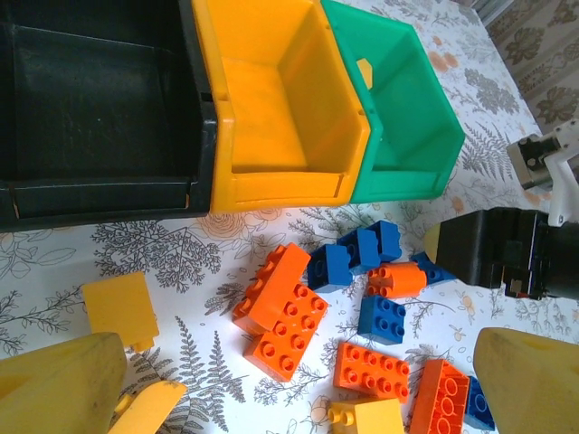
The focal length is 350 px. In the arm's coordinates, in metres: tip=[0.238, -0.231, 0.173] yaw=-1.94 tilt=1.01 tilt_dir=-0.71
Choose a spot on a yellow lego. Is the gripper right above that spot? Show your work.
Yellow lego: at (118, 302)
Where the gripper would land: (180, 375)
Error right in the image ≈ -0.044 m
Error up in the image ≈ 0.034 m
Image right, in the arm's axes = (cos(yaw), sin(yaw)) = (cos(-1.94), sin(-1.94)) = (-0.361, -0.933)
Image up, in the arm's axes = (-sin(yaw), cos(yaw)) = (0.933, -0.361)
Move = error right * image right + error up * image up = -0.044 * (-0.361, -0.933) + 0.034 * (0.933, -0.361) = (0.048, 0.029) m
Goal = tip + move = (0.238, -0.231) + (0.048, 0.029) = (0.286, -0.202) m
Length of the move = sqrt(0.048^2 + 0.029^2) = 0.056 m
Lined up (within 0.02 m)? 0.056 >= 0.02, so no
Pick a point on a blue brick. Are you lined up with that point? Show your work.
Blue brick: at (381, 323)
Where the gripper would land: (180, 375)
Error right in the image ≈ 0.148 m
Error up in the image ≈ 0.039 m
Image right, in the arm's axes = (cos(yaw), sin(yaw)) = (cos(-1.94), sin(-1.94)) = (-0.361, -0.933)
Image up, in the arm's axes = (-sin(yaw), cos(yaw)) = (0.933, -0.361)
Move = error right * image right + error up * image up = 0.148 * (-0.361, -0.933) + 0.039 * (0.933, -0.361) = (-0.017, -0.152) m
Goal = tip + move = (0.238, -0.231) + (-0.017, -0.152) = (0.221, -0.383) m
Length of the move = sqrt((-0.017)^2 + (-0.152)^2) = 0.153 m
Lined up (within 0.02 m)? 0.153 >= 0.02, so no
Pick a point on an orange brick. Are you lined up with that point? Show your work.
Orange brick: at (371, 372)
Where the gripper would land: (180, 375)
Error right in the image ≈ 0.141 m
Error up in the image ≈ 0.003 m
Image right, in the arm's axes = (cos(yaw), sin(yaw)) = (cos(-1.94), sin(-1.94)) = (-0.361, -0.933)
Image up, in the arm's axes = (-sin(yaw), cos(yaw)) = (0.933, -0.361)
Move = error right * image right + error up * image up = 0.141 * (-0.361, -0.933) + 0.003 * (0.933, -0.361) = (-0.048, -0.133) m
Goal = tip + move = (0.238, -0.231) + (-0.048, -0.133) = (0.190, -0.364) m
Length of the move = sqrt((-0.048)^2 + (-0.133)^2) = 0.141 m
Lined up (within 0.02 m)? 0.141 >= 0.02, so no
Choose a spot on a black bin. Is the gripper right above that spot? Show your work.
Black bin: at (109, 119)
Where the gripper would land: (180, 375)
Error right in the image ≈ -0.076 m
Error up in the image ≈ 0.172 m
Image right, in the arm's axes = (cos(yaw), sin(yaw)) = (cos(-1.94), sin(-1.94)) = (-0.361, -0.933)
Image up, in the arm's axes = (-sin(yaw), cos(yaw)) = (0.933, -0.361)
Move = error right * image right + error up * image up = -0.076 * (-0.361, -0.933) + 0.172 * (0.933, -0.361) = (0.188, 0.009) m
Goal = tip + move = (0.238, -0.231) + (0.188, 0.009) = (0.426, -0.222) m
Length of the move = sqrt(0.188^2 + 0.009^2) = 0.188 m
Lined up (within 0.02 m)? 0.188 >= 0.02, so no
